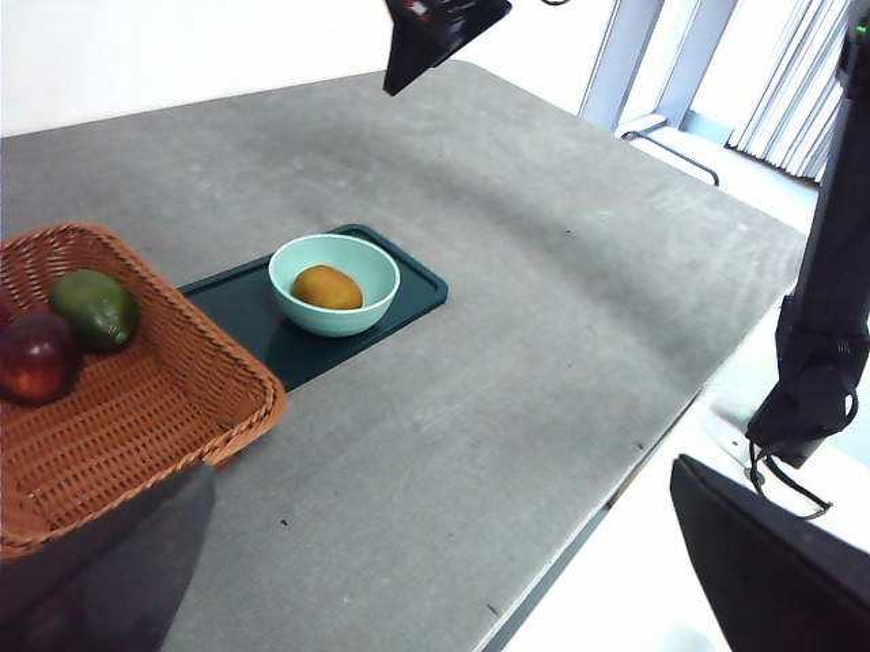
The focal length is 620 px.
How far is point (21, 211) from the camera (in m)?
0.65
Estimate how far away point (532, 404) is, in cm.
58.0
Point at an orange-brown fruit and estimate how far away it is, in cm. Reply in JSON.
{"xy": [328, 287], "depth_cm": 57.4}
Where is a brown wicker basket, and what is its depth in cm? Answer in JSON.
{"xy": [123, 408], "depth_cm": 47.7}
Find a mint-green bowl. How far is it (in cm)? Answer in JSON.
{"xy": [356, 315], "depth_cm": 55.8}
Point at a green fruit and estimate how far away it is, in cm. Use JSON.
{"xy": [97, 307], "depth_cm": 48.3}
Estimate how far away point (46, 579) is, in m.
0.08
